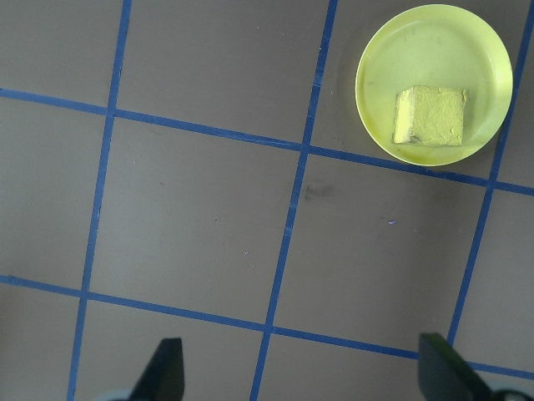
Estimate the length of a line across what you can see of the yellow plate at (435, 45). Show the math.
Real size ≈ 18.1 cm
Opposite edges: (355, 85), (511, 85)
Size in the image = 511 − 355 = 156 px
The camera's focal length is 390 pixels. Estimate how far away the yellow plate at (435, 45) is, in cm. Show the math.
Depth = focal length × real size / size in the image = 390 × 18.1 / 156 = 45.3 cm
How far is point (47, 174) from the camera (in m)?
0.490
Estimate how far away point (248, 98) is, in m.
0.476
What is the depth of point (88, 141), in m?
0.484
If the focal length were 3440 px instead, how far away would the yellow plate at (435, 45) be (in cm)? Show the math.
Depth = focal length × real size / size in the image = 3440 × 18.1 / 156 = 399.1 cm
